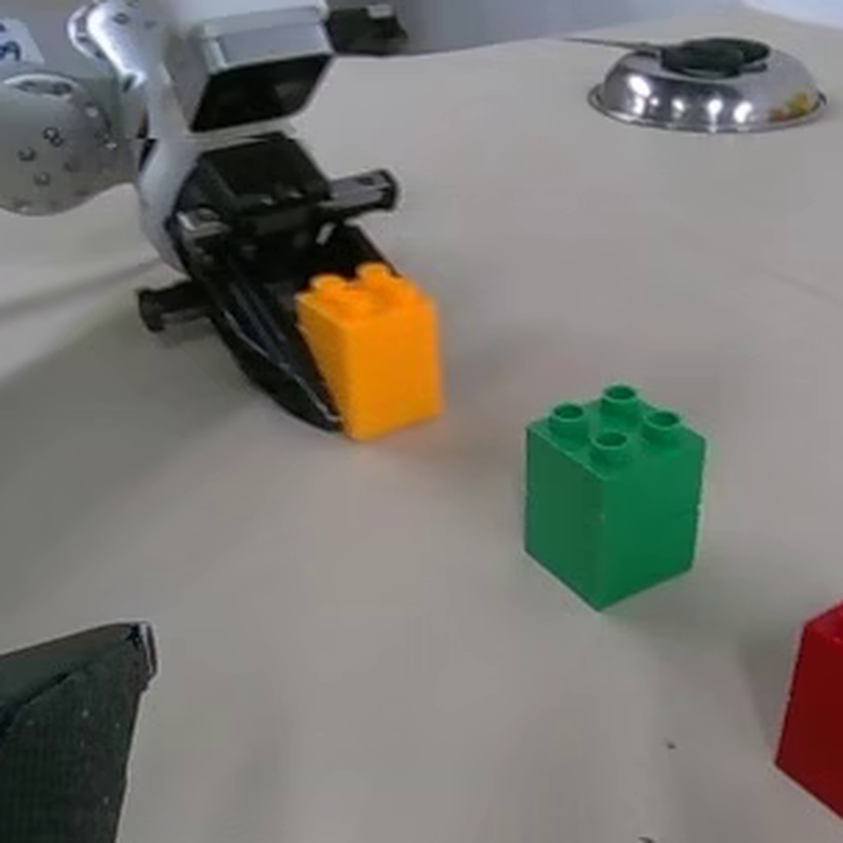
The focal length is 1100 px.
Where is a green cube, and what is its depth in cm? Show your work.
Pixel: (611, 489)
Edges: (615, 386), (615, 603)
Apparent size = 603 - 386 = 217 px
Actual size ≈ 5.3 cm
Depth = focal length * actual size / apparent size = 1100 * 5.3 / 217 = 26.9 cm
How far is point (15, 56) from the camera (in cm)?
36.1
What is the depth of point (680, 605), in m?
0.271
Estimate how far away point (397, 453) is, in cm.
33.4
